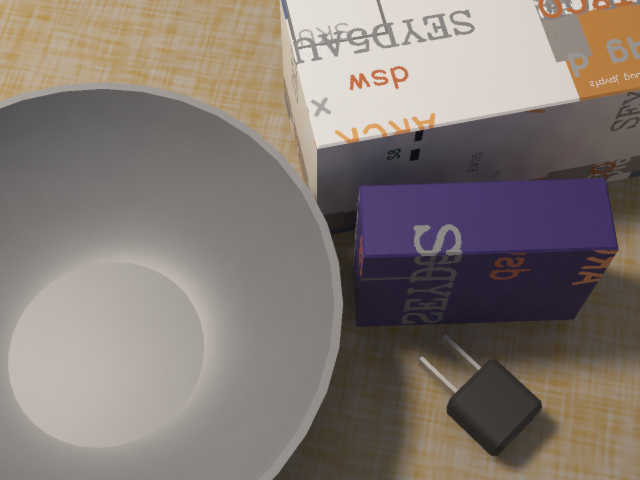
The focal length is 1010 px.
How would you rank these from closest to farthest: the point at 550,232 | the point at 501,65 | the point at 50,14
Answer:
1. the point at 550,232
2. the point at 501,65
3. the point at 50,14

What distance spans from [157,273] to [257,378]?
0.207 feet

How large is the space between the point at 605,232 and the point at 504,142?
0.054 meters

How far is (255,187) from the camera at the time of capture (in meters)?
0.380

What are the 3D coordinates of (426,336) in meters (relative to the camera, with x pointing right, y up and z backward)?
(0.041, -0.038, -0.394)

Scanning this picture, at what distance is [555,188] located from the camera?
1.134 ft

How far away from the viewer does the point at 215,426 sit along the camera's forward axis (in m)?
0.369

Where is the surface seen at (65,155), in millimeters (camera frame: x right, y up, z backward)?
(-99, 33, -394)

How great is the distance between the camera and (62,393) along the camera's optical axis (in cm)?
37.9

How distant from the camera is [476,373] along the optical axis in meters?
0.372

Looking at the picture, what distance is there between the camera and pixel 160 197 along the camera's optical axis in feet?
1.314

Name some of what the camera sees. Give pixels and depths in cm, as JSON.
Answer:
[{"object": "box", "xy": [480, 251], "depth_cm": 33.6}]

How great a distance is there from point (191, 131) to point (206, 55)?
7.7cm

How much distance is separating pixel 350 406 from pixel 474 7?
15.5cm

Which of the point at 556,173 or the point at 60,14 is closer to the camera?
the point at 556,173

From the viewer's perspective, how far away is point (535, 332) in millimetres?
394

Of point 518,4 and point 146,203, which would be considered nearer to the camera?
point 518,4

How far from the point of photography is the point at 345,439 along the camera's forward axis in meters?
0.376
